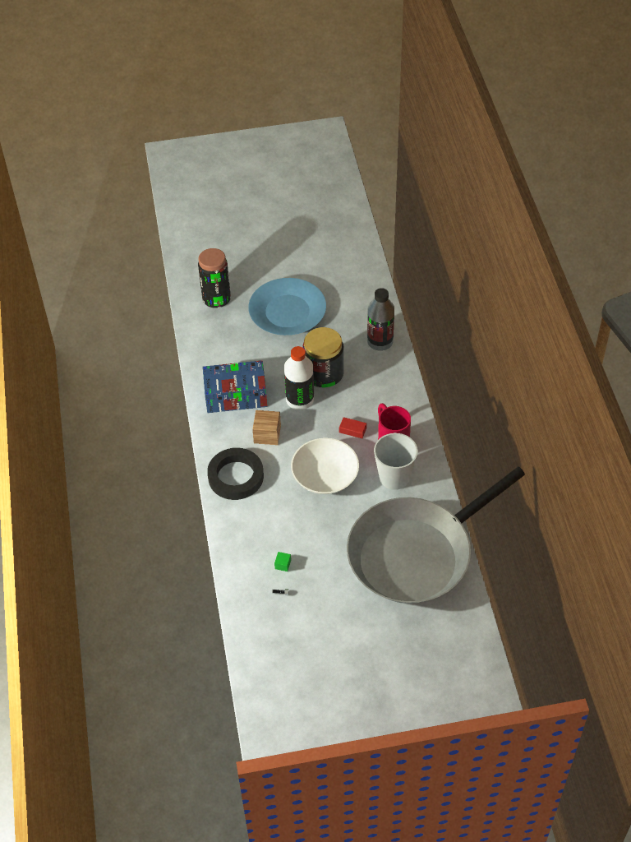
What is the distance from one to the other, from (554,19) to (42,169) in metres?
1.94

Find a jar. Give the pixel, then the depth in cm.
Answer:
[324, 356], 278.8 cm

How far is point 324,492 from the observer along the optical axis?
2.66 m

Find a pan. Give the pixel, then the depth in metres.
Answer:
[415,545], 2.616 metres

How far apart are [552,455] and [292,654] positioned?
61.5 centimetres

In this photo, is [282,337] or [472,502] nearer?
[472,502]

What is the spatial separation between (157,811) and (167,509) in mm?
834

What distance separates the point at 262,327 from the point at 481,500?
66.7 centimetres

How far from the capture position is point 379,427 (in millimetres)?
2705

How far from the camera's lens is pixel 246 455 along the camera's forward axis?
2.73 metres

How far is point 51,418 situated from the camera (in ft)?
11.43

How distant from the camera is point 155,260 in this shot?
4129 millimetres

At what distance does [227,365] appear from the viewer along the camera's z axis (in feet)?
9.29

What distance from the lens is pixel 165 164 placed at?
3321mm

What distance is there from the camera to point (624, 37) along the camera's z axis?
476.6cm

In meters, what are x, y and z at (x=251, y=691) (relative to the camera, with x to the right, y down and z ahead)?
(-0.117, 0.496, 2.436)

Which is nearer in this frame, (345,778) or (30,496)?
(345,778)

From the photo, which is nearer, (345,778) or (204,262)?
(345,778)

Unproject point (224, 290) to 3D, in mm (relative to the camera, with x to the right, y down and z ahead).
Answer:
(-204, -293, 2981)
